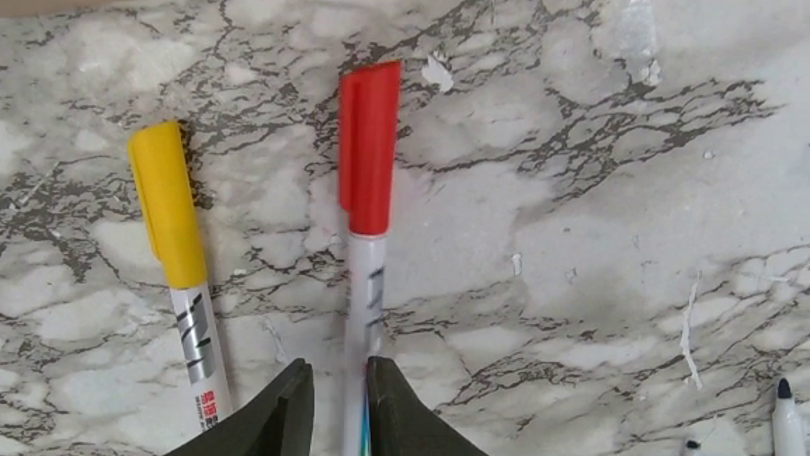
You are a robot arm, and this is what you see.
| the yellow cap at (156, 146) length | 4 cm |
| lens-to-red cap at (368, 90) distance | 13 cm |
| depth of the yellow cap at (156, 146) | 13 cm |
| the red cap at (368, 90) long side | 4 cm |
